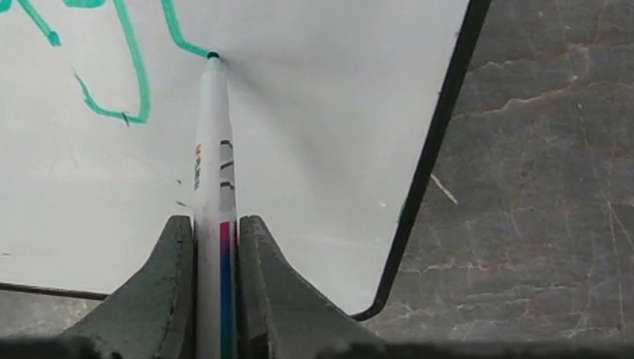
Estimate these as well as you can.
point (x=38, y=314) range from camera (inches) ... 12.4
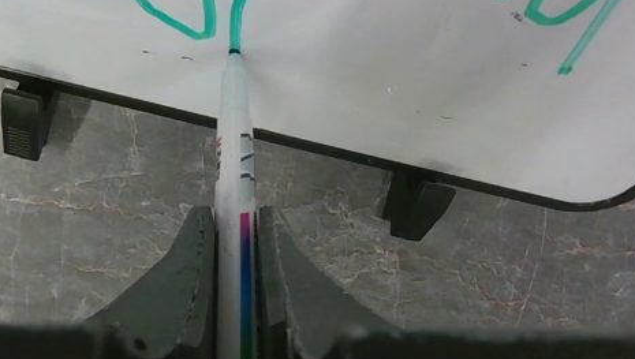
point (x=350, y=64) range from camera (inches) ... 7.3
